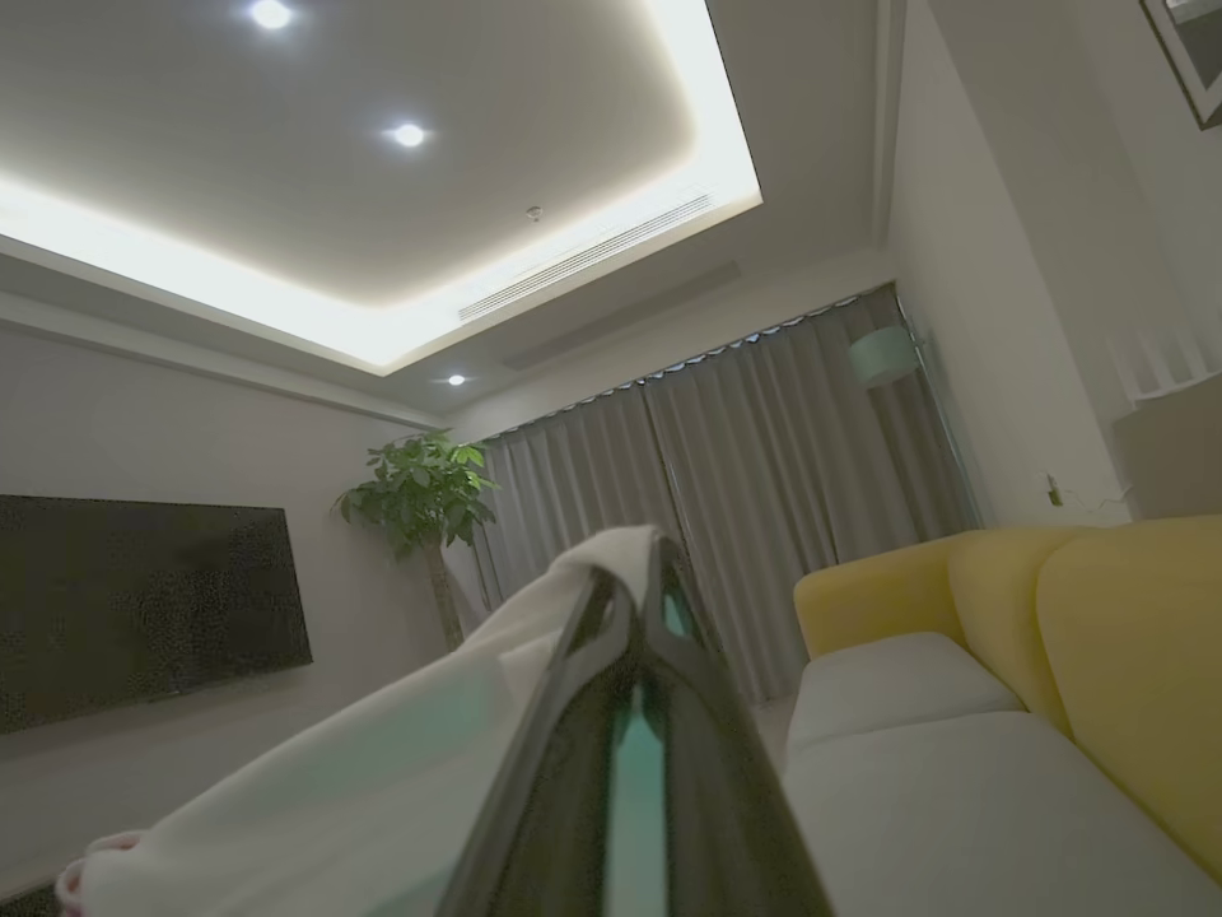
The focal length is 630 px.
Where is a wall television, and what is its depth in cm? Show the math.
Pixel: (116, 611)
Edge pixels: (106, 501), (132, 705)
Size in the image = sqrt((132 - 106)^2 + (705 - 501)^2) = 206 px
Real size: about 70.3 cm
Depth = focal length * real size / size in the image = 630 * 70.3 / 206 = 215.0 cm
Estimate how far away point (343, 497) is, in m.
3.272
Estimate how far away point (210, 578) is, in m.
2.415
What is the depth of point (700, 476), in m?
3.737
